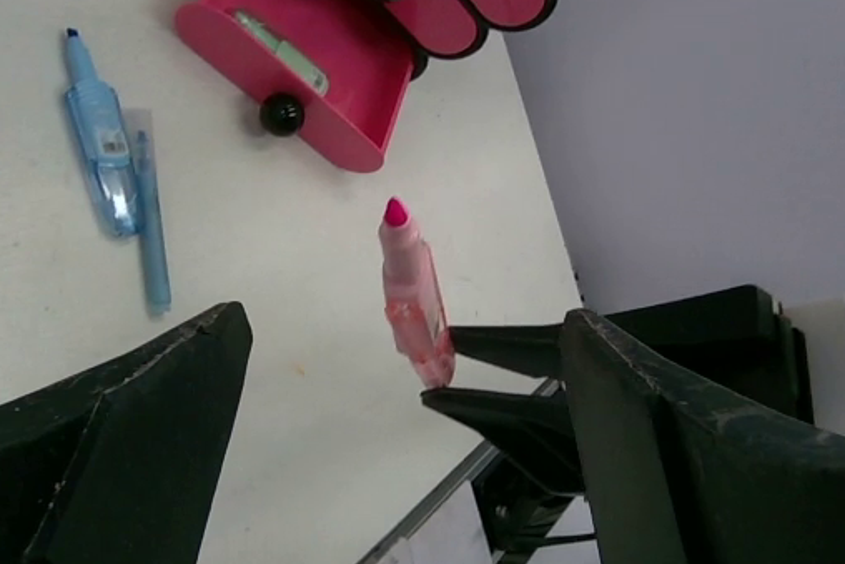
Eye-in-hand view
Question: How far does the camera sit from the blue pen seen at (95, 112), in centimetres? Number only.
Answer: 35.1

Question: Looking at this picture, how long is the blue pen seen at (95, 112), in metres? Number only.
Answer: 0.115

